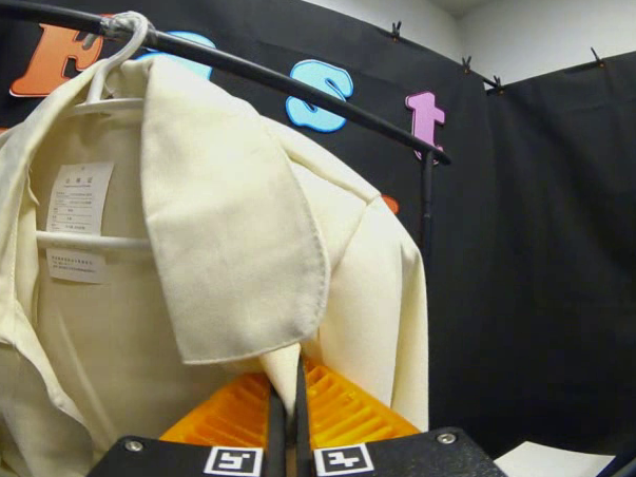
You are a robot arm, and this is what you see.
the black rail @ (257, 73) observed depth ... 27.3cm
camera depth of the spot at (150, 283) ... 19.3cm
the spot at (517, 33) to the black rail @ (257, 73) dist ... 205.6cm
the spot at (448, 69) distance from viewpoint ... 110.3cm
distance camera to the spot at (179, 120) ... 14.2cm
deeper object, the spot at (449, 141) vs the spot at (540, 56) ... the spot at (540, 56)
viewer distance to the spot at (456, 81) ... 111.8cm
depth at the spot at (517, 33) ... 138.5cm
